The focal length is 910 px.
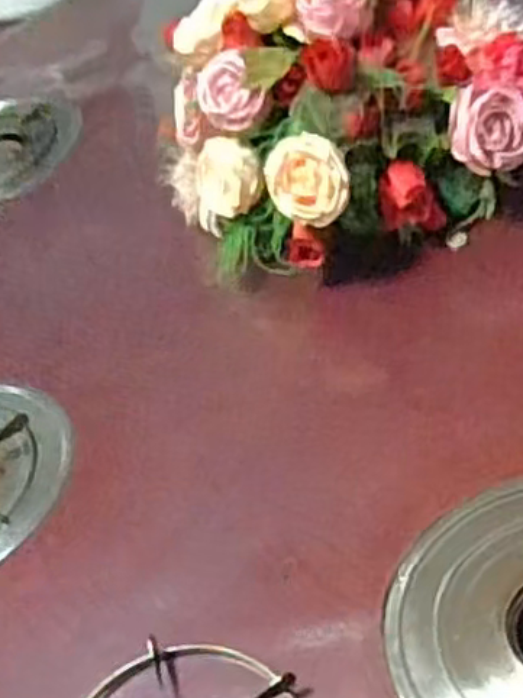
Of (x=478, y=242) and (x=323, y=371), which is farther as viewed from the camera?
(x=478, y=242)

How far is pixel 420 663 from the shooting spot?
0.622 meters

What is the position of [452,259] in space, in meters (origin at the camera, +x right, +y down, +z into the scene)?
(0.201, -0.090, 0.978)

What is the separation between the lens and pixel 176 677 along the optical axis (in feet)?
2.162

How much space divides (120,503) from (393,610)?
0.924 feet

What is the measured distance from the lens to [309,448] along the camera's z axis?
0.788 meters

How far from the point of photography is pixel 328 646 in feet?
2.118

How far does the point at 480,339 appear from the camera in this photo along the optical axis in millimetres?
889

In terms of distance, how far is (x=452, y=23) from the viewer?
94.2 cm

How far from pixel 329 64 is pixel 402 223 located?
160 mm

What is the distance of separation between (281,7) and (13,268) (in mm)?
453

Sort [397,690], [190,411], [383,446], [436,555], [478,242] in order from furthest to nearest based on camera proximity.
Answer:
1. [478,242]
2. [190,411]
3. [383,446]
4. [436,555]
5. [397,690]

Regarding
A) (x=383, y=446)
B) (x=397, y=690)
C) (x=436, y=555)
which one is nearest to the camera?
(x=397, y=690)

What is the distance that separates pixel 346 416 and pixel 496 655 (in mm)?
259

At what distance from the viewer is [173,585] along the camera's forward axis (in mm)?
747

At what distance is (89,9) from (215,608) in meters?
1.194

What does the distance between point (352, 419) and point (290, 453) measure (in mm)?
63

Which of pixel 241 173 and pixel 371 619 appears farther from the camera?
pixel 241 173

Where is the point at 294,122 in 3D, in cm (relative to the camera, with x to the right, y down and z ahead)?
(3.2, -20.7, 90.7)

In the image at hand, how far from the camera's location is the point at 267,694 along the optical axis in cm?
62.2

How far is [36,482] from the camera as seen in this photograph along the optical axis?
0.857 metres

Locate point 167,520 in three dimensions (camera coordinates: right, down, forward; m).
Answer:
(-0.083, 0.152, 0.791)

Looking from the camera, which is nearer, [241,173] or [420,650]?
[420,650]
